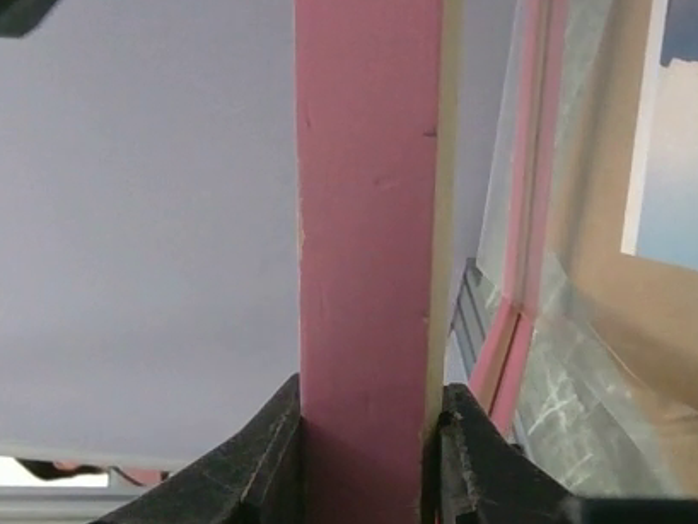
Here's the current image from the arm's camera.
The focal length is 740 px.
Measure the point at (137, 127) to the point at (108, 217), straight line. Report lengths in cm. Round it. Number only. 9
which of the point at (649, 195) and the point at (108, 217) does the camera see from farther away point at (108, 217)
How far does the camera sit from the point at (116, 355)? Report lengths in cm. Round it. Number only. 72
